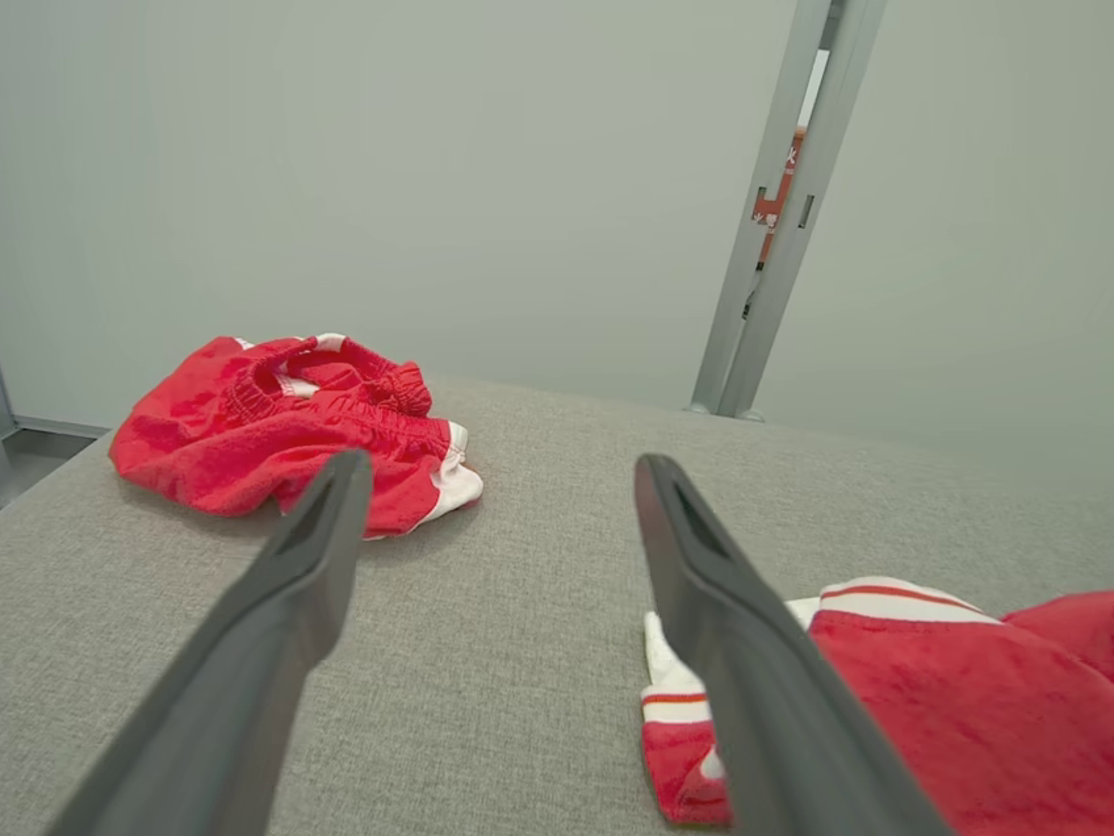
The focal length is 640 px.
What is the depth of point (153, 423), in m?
0.34
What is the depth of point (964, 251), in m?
0.68
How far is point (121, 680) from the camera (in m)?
0.24
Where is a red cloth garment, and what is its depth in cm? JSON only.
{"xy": [227, 438], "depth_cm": 30.8}
